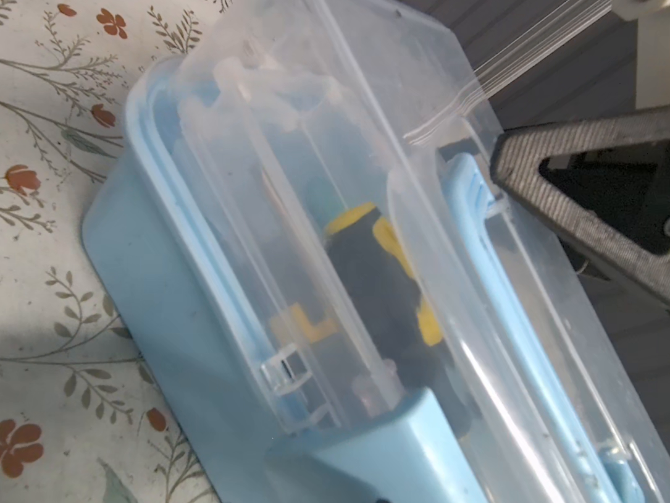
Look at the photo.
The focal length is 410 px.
The distance between the camera and the surface at <657, 270> comes out to 14.9 cm.
Out of the surface at <270, 289> and the surface at <218, 443>, closest to the camera is the surface at <270, 289>.
The z-distance from the camera to the surface at <373, 359> is 11.1 cm.
From where the picture was taken, the surface at <549, 147> is about 15.1 cm away.
